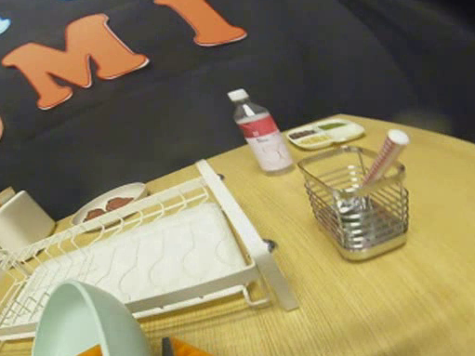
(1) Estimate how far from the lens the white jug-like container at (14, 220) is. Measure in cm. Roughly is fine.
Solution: 52
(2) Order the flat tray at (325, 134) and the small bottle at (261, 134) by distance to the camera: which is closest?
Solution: small bottle
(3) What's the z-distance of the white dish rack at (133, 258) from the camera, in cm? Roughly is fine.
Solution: 41
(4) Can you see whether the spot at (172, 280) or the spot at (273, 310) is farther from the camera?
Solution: spot at (172, 280)
